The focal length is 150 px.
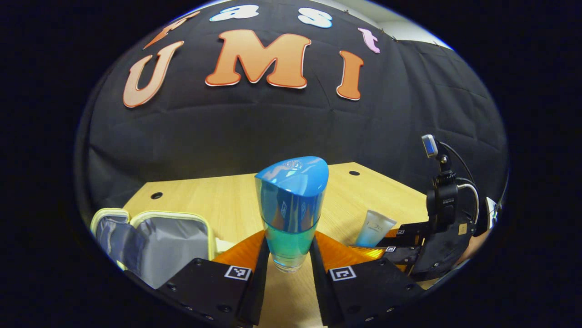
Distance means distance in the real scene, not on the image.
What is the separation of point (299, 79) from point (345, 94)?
0.821ft

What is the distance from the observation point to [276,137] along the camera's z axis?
0.597m

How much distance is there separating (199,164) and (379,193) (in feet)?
2.412

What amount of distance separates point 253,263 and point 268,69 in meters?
0.611

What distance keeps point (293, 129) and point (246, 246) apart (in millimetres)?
570

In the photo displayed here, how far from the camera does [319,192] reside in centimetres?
7.7

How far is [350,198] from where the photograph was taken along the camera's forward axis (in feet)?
1.513

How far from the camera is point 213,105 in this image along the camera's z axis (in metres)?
0.428

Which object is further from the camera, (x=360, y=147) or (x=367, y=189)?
(x=360, y=147)

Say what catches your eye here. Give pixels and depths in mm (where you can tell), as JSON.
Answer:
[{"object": "suitcase", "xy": [154, 241]}, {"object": "blue bottle", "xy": [291, 205], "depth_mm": 73}, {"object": "tube", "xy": [375, 227], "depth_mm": 183}]

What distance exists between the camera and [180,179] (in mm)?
511

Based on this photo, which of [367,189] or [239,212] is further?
[367,189]

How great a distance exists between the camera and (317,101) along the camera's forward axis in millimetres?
568

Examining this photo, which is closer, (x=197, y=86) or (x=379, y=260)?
(x=379, y=260)

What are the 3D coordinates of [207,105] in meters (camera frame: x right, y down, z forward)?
(-0.301, -0.252, 0.418)

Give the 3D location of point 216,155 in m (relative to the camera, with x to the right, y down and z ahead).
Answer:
(-0.303, -0.053, 0.531)

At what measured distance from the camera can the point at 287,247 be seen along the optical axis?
0.098m

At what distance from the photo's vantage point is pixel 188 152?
0.475 metres
